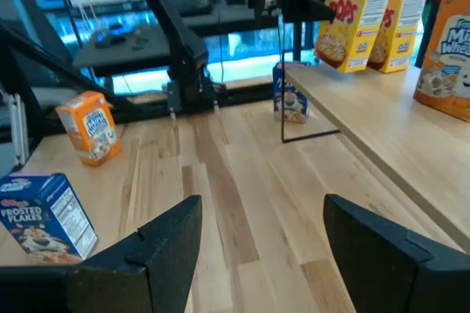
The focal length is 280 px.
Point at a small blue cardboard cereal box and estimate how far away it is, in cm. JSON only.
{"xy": [31, 200], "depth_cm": 30.3}
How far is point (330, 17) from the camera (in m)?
0.40
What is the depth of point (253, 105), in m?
0.72
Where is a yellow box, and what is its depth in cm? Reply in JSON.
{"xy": [348, 34], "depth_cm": 37.7}
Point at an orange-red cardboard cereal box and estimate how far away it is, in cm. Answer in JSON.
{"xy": [467, 65], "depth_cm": 28.8}
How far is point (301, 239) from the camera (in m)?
0.38
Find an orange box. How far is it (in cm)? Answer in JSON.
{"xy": [86, 118], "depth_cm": 50.7}
